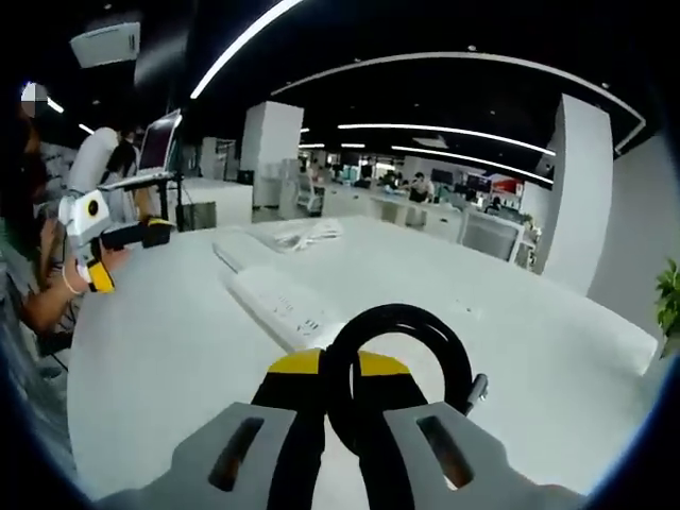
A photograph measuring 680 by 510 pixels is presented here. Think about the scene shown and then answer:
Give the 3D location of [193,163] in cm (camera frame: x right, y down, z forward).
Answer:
(-357.2, -223.8, 438.9)

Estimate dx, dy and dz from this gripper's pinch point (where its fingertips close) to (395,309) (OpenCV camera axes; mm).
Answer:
(24, -21, 6)

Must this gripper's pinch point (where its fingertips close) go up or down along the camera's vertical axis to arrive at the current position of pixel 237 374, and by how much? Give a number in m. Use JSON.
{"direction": "down", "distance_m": 0.070}

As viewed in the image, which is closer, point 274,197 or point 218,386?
point 218,386

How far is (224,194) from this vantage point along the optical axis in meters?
1.870

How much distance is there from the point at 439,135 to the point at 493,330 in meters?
5.592

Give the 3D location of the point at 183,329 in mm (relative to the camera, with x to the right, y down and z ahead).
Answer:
(-202, 99, 230)

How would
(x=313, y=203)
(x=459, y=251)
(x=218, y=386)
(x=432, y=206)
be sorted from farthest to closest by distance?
(x=313, y=203), (x=432, y=206), (x=459, y=251), (x=218, y=386)

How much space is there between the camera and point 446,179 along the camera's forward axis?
4586 mm

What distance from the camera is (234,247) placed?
52.4 centimetres

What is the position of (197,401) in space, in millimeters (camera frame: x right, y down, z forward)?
(-133, 139, 146)

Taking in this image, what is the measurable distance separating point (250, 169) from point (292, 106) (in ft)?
5.698

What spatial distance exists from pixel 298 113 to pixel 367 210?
3.374 m

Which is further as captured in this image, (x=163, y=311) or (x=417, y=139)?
(x=417, y=139)

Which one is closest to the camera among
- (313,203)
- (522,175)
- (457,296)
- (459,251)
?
(457,296)

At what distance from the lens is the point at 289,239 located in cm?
57.5

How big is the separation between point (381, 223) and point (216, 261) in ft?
2.507

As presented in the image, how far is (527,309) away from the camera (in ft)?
1.232

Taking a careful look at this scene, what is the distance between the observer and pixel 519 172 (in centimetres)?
396.0

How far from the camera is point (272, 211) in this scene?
4289mm

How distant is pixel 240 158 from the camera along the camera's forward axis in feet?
14.986

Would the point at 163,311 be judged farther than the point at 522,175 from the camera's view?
No

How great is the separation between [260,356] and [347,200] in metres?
2.763

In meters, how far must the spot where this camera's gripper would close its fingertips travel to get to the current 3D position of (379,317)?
0.022

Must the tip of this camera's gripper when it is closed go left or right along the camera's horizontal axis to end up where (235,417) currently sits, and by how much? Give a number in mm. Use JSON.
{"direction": "left", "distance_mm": 43}

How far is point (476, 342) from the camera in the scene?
0.911 ft

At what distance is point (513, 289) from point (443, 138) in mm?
5429
